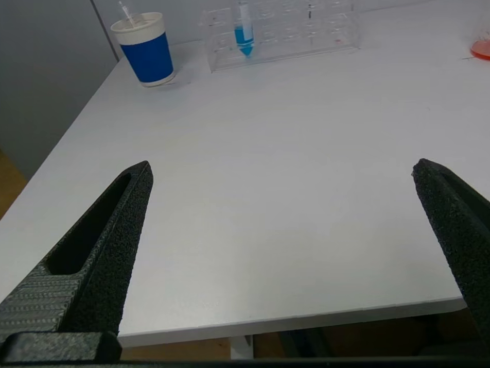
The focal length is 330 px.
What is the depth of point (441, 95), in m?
0.378
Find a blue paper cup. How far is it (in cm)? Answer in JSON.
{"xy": [141, 39], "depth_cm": 47.8}
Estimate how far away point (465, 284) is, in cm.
9.1
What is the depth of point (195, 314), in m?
0.229
